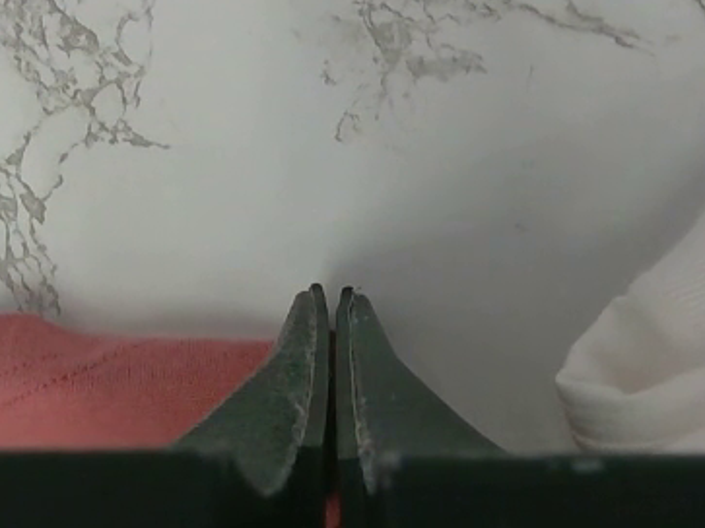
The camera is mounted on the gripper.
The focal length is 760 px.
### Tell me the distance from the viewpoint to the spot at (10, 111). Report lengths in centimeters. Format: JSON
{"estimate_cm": 18.3}

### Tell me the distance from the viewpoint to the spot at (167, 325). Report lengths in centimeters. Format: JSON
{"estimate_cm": 16.9}

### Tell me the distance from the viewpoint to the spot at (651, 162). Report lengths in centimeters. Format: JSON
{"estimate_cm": 13.7}

